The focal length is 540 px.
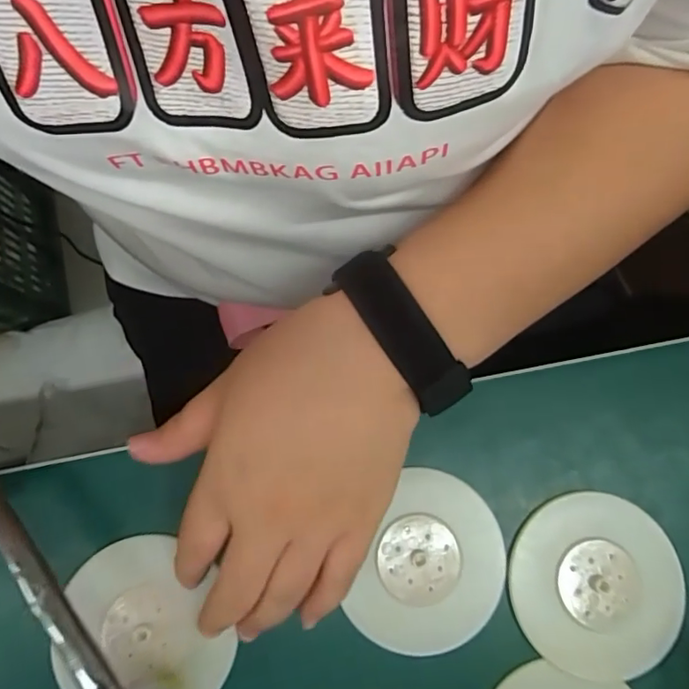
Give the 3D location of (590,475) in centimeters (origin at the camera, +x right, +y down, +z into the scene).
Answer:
(12.9, 6.8, 28.4)

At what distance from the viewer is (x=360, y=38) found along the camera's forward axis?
15.0 centimetres

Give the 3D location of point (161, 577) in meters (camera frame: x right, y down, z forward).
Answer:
(-0.091, 0.116, 0.274)

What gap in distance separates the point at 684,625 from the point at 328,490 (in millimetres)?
198

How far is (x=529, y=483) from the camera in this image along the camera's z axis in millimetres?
284

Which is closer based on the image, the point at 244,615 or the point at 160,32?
the point at 160,32

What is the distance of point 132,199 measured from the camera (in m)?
0.223

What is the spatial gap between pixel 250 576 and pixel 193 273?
0.174 meters

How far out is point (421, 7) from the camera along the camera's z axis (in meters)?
0.142

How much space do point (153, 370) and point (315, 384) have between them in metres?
0.343

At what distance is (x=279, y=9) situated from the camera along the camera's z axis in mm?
142

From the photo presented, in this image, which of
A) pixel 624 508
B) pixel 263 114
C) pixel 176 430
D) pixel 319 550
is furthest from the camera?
pixel 624 508

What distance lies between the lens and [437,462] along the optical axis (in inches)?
11.25

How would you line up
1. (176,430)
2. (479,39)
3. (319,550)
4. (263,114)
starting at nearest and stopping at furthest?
(479,39)
(263,114)
(319,550)
(176,430)

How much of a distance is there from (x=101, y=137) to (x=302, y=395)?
116 millimetres

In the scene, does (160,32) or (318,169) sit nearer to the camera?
(160,32)

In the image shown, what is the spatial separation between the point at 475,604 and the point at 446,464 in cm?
6.8

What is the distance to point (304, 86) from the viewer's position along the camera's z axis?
0.158 metres

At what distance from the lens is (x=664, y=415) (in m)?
0.289

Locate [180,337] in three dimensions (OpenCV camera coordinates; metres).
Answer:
(-0.152, -0.007, 0.504)

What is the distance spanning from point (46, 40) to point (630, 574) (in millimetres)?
328

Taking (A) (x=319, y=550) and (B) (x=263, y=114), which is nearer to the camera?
(B) (x=263, y=114)

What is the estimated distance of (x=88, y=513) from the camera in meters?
0.279
